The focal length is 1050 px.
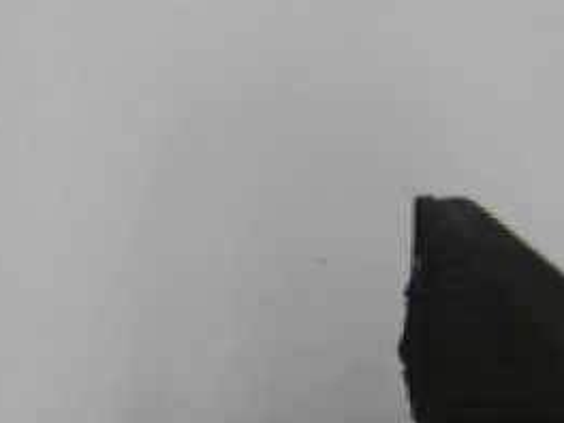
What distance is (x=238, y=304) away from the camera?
37.7 cm

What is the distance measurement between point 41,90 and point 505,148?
18.2 centimetres

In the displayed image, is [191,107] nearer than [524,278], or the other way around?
[524,278]

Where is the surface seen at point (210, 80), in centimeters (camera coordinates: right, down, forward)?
(-2.8, -5.2, 42.0)

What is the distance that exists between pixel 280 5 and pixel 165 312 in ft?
0.479

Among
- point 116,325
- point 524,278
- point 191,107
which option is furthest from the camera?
point 191,107

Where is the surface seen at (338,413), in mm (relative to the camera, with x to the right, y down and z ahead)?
(18, 65, 363)

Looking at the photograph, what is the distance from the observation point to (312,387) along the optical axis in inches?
14.41

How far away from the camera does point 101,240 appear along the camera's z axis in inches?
15.04

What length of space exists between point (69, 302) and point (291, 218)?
0.284 ft

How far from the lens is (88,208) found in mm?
388

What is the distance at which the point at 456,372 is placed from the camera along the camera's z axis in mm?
111

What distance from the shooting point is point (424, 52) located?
436 millimetres

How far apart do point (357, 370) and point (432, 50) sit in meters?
0.142

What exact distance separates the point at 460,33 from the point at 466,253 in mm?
350

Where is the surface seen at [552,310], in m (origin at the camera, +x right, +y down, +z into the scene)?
(0.023, 0.008, 0.097)

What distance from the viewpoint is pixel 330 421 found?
362 millimetres

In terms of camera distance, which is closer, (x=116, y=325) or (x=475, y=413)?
(x=475, y=413)

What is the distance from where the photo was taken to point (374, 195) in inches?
15.85

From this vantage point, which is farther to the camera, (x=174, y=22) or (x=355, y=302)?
(x=174, y=22)

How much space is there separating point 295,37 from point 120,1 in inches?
2.99

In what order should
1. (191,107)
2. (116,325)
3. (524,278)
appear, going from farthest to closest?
(191,107) > (116,325) > (524,278)

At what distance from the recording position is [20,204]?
0.385 meters
